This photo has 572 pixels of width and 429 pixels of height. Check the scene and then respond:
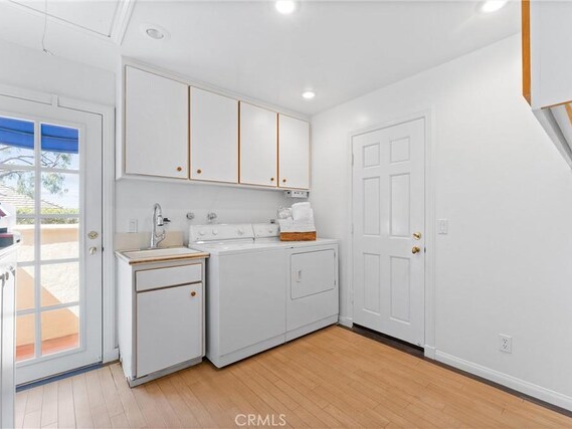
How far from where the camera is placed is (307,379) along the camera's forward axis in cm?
205

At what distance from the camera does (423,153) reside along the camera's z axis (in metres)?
2.34

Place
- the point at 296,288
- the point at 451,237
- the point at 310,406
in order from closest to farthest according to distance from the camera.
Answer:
the point at 310,406 < the point at 451,237 < the point at 296,288

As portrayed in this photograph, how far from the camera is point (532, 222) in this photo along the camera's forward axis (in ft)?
5.79

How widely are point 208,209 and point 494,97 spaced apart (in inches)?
102

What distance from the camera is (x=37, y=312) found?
84.7 inches

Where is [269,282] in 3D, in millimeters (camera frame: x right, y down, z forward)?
(-137, 603, 2494)

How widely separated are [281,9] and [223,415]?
2.44 meters

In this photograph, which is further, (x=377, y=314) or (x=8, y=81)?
(x=377, y=314)

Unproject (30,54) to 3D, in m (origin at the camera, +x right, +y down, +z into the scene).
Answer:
(-1.84, -1.16, 2.14)

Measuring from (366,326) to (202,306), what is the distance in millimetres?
1622

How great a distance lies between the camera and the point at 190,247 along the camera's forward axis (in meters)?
2.64

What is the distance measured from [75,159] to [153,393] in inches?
72.3

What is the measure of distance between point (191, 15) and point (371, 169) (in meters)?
1.91

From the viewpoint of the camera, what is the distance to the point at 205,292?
2348 millimetres

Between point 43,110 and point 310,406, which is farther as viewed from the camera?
point 43,110

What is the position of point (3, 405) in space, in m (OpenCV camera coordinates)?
(-1.10, 0.75, 1.16)

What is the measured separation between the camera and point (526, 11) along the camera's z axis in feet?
1.88

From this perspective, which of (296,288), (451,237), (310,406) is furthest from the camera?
(296,288)

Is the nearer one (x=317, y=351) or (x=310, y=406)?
(x=310, y=406)

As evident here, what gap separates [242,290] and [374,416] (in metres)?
1.25

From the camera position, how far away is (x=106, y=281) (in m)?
2.40

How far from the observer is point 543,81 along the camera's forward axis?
538 millimetres
